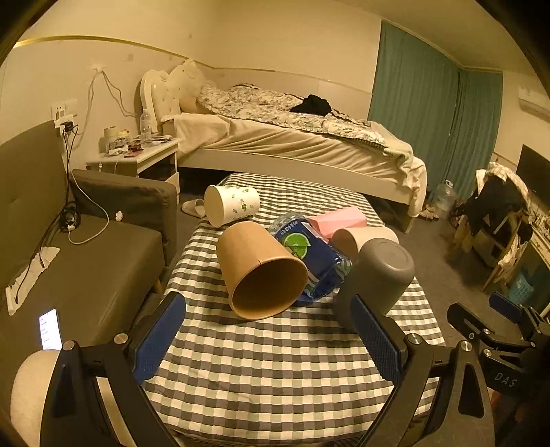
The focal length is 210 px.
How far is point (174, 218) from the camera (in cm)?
70.9
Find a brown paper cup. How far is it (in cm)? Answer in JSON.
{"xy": [264, 278], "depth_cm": 26.4}
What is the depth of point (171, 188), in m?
0.651
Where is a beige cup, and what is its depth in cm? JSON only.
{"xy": [226, 204], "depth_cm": 32.1}
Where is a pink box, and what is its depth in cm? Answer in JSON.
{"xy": [325, 224], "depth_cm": 31.7}
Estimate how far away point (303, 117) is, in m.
1.238
